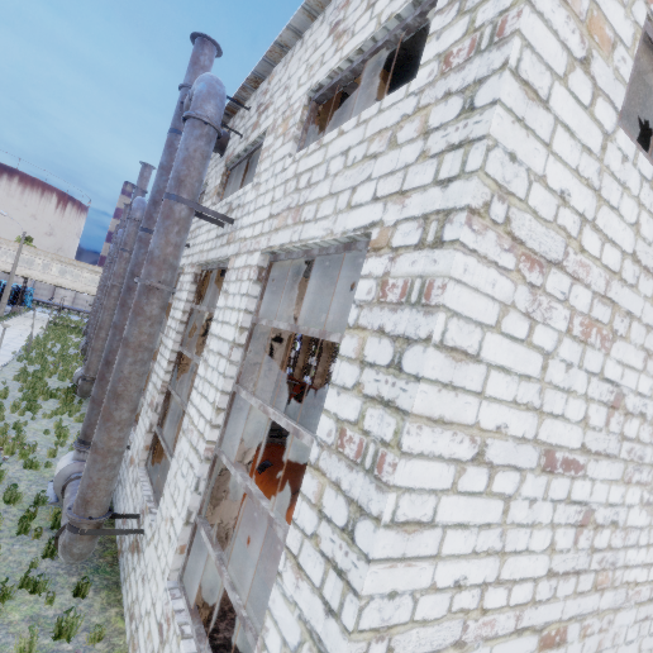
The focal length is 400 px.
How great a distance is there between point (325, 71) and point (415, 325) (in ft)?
15.6

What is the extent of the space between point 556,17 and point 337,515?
411cm

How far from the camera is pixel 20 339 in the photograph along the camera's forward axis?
33.1 metres

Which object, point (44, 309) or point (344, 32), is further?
point (44, 309)

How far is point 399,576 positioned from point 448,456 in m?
0.92

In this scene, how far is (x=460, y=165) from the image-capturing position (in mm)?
2994

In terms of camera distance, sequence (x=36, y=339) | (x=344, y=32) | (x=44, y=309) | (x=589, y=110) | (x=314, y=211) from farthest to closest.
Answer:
1. (x=44, y=309)
2. (x=36, y=339)
3. (x=344, y=32)
4. (x=314, y=211)
5. (x=589, y=110)

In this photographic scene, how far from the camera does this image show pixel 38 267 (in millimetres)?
73304

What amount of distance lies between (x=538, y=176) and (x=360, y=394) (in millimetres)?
2198

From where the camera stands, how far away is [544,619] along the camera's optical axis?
3.85 metres

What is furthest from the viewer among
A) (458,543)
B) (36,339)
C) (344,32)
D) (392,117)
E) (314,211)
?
(36,339)

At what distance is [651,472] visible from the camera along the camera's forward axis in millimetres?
4751

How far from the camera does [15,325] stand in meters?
39.8

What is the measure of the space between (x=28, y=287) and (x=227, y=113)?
215 ft

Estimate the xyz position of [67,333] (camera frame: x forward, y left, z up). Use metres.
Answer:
(42.91, 26.61, -0.84)

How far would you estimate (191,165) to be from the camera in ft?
25.4

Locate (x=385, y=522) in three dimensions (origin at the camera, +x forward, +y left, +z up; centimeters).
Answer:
(269, -41, -134)

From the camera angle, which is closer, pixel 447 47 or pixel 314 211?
pixel 447 47

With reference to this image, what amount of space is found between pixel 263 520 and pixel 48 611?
164 inches

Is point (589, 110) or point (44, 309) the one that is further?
point (44, 309)

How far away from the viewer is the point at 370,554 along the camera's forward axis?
2.67 m

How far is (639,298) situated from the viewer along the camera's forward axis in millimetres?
4150

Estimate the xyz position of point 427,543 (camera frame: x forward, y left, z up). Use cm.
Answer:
(291, -75, -162)
